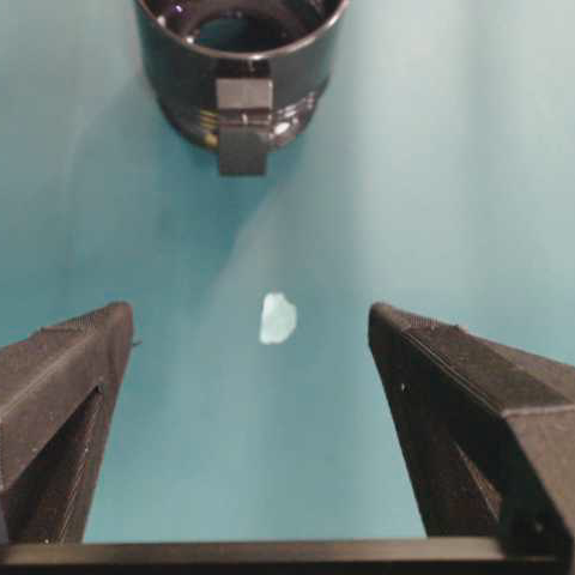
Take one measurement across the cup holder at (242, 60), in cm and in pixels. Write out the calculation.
True size ≈ 6.0 cm
Opposite edges: (151, 88), (325, 88)
Size in the image = 325 - 151 = 174 px
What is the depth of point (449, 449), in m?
0.133
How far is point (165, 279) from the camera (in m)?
0.268
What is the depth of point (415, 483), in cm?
13.8
